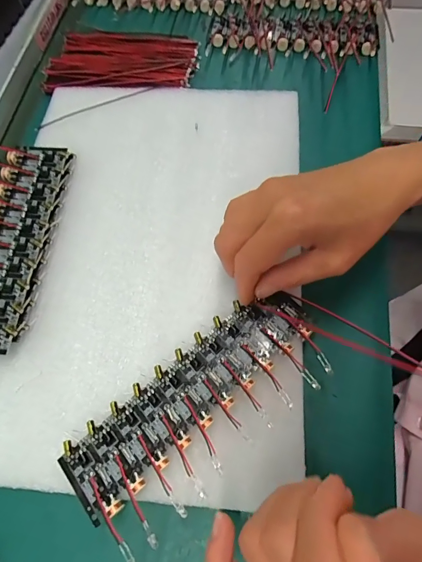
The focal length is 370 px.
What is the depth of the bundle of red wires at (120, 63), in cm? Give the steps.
Edges: (45, 68), (197, 60)
Real span ≈ 14.7 cm
Apparent span = sqrt((197 - 45)^2 + (68 - 60)^2) = 152 px
Distance = focal length * real span / apparent span = 370 * 14.7 / 152 = 35.8 cm
